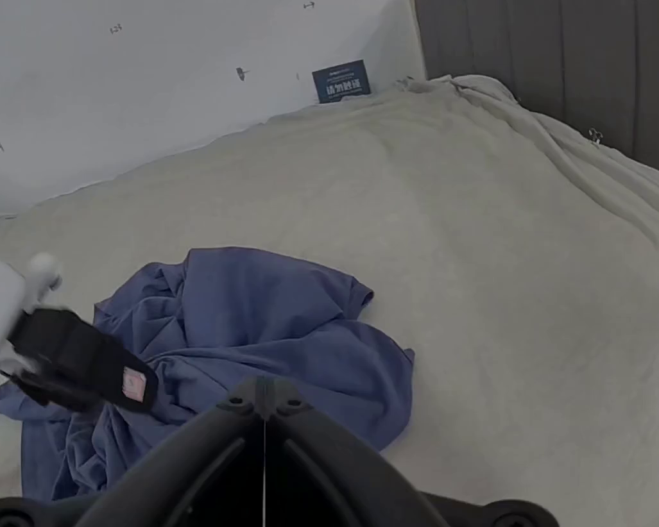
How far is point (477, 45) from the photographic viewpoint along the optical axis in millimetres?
687

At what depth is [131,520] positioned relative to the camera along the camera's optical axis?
1.79 inches

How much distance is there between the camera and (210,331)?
32.8 centimetres

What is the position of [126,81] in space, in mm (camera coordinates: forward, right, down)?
(935, -637, -578)

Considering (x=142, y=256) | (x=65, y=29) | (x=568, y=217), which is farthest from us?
(x=65, y=29)

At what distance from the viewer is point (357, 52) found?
3.446ft

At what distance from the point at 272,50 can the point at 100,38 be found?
568mm

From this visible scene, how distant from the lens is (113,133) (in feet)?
3.338

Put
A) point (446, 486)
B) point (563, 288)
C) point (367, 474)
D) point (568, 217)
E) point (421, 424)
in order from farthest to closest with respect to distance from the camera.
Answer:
point (568, 217)
point (563, 288)
point (421, 424)
point (446, 486)
point (367, 474)

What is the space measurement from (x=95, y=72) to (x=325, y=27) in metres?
0.767

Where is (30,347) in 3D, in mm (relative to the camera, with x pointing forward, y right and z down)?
(142, -151, 49)

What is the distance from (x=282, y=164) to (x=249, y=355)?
0.486 m

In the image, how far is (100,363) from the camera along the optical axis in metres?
0.164

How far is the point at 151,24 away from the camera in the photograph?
33.74 inches

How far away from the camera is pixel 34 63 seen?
0.803 m

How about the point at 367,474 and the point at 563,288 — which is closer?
the point at 367,474

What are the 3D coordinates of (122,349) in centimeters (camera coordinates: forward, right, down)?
(18.0, -11.4, 5.2)

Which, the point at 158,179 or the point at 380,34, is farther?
the point at 380,34

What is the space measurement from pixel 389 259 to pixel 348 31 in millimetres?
938

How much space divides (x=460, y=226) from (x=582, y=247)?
15.0cm

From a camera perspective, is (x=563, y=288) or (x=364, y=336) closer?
(x=364, y=336)

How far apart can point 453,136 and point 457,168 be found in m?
0.121

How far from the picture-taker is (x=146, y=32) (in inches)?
34.10
